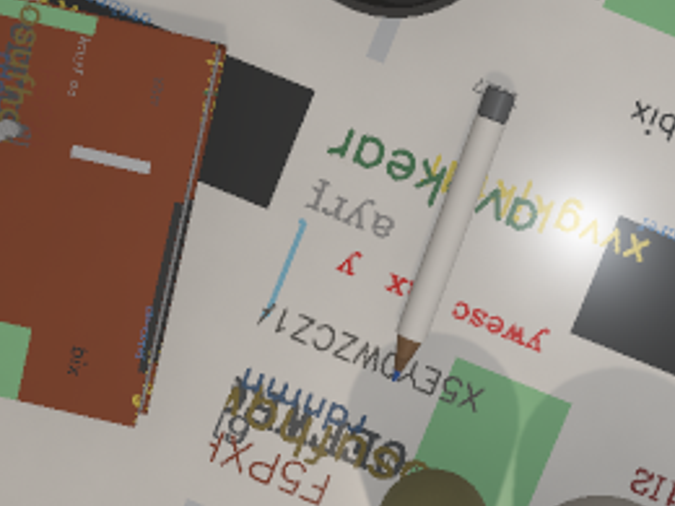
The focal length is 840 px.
Prompt: If I'm looking through this camera, how far away is the marker at x=453, y=224 (mm)? A rough figure will do.
Response: It's roughly 323 mm from the lens.

Prompt: Report the depth value at point x=302, y=421. In mm, please. A rough figure will do.
Response: 356 mm from the camera.

Prompt: What's the depth of point x=201, y=128 in this frame (mm)? A rough figure will do.
Response: Somewhere near 335 mm.

Prompt: Calculate the distance from point x=201, y=128 to the marker at x=453, y=224. In mm, please. A rough figure will do.
Response: Around 106 mm, point to point.

Prompt: distance from point x=528, y=175 to point x=229, y=494 (mm)? A rough figure will do.
Response: About 178 mm.

Prompt: Looking at this photo, what's the depth of point x=528, y=175 (mm)? A rough figure will do.
Response: That's 328 mm.

Prompt: Estimate the true distance between point x=268, y=276 and point x=302, y=421. In mm, please. A rough figure will do.
Response: They're about 61 mm apart.

Prompt: How far off is point x=268, y=276 from whoever took this picture (mm)? A rough figure will do.
Response: Estimated at 348 mm.

